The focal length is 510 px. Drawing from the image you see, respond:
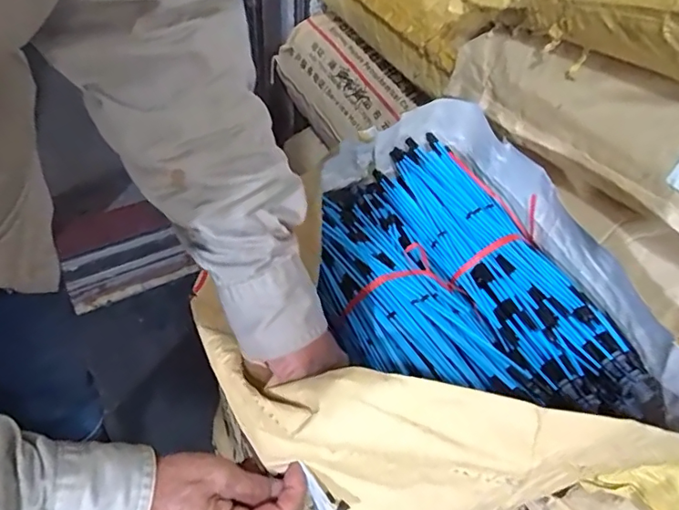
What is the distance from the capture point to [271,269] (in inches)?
13.09

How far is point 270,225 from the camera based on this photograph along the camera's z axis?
337 mm

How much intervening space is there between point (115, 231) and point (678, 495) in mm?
1288

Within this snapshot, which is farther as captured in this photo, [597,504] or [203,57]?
[597,504]

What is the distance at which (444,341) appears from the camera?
0.404 meters

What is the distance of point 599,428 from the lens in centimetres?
29.1

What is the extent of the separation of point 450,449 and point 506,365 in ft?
0.329

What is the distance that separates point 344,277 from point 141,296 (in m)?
0.857

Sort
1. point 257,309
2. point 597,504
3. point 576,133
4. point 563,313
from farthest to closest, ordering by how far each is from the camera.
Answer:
1. point 597,504
2. point 576,133
3. point 563,313
4. point 257,309

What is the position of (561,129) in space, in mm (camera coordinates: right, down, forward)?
(227, -129, 515)

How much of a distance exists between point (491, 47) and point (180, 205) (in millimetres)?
419

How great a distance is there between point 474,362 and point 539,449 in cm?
9.4

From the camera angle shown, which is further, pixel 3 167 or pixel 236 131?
pixel 3 167

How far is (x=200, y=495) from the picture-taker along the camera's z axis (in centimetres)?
32.6

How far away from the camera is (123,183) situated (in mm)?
1630

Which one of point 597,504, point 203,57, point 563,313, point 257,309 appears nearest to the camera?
point 203,57

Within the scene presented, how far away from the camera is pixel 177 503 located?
0.321 meters

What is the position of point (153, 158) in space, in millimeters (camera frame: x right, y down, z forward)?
(-108, -57, 301)

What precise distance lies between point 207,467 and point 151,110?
0.226 meters

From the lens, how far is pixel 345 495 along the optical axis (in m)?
0.360

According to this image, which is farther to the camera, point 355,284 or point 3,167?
point 355,284

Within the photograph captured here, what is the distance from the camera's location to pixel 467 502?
1.064 feet

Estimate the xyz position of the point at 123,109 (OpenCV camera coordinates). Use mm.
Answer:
(-123, -83, 294)
